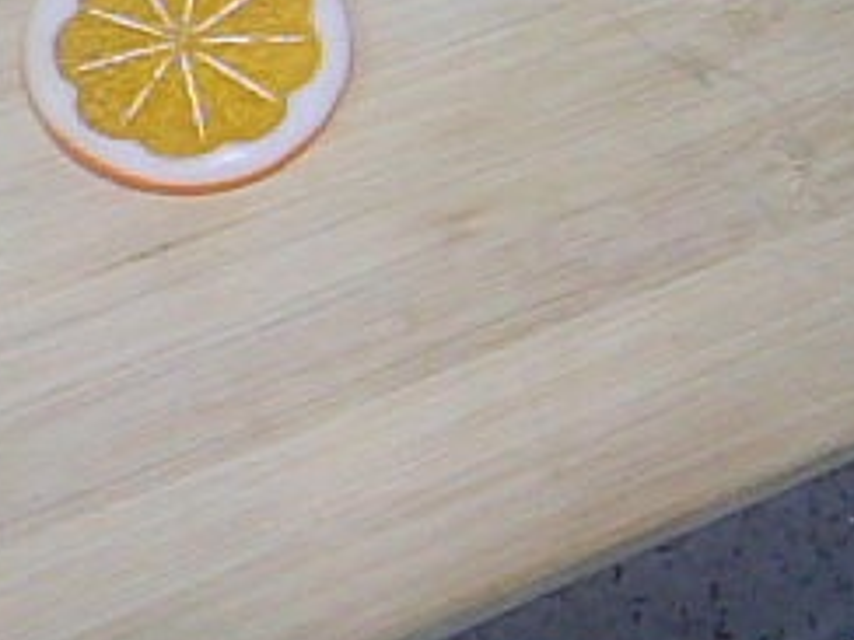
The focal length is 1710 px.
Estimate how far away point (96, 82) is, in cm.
29.6
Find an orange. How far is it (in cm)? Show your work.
Position in the image: (187, 40)
Edge pixels: (29, 50), (348, 50)
Span in the image = 348 - 29 = 319 px
Real span ≈ 5.6 cm
Distance from the camera = focal length × real span / span in the image = 1710 × 5.6 / 319 = 30.0 cm
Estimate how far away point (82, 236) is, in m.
0.28
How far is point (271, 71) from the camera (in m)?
0.30
